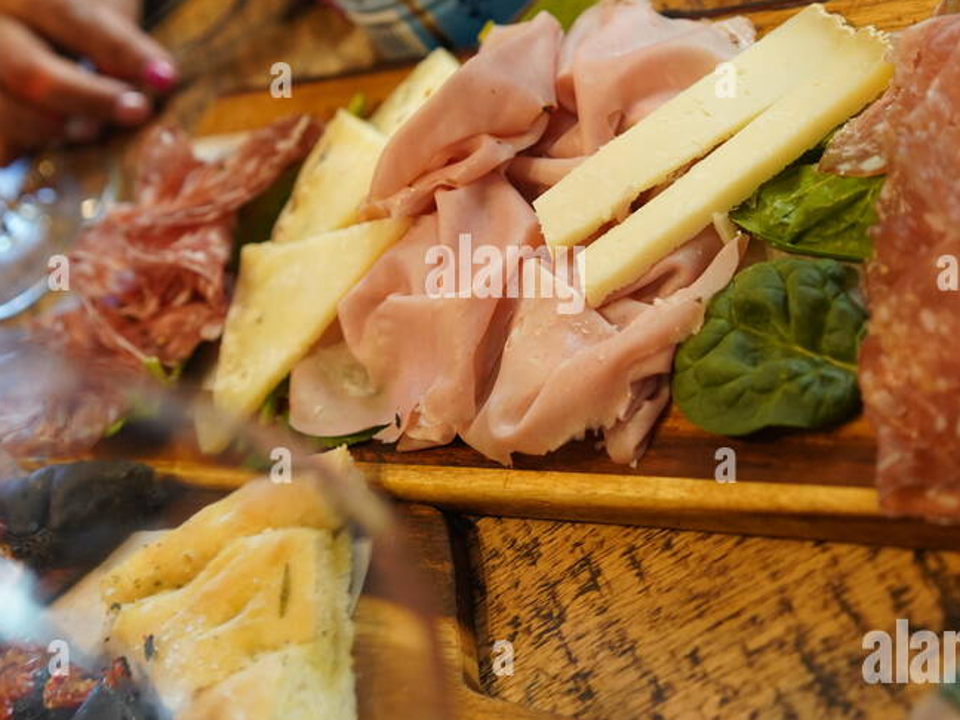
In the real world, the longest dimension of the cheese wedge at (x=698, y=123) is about 10.3 cm.
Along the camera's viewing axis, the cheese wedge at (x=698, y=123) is 46.3 cm out.
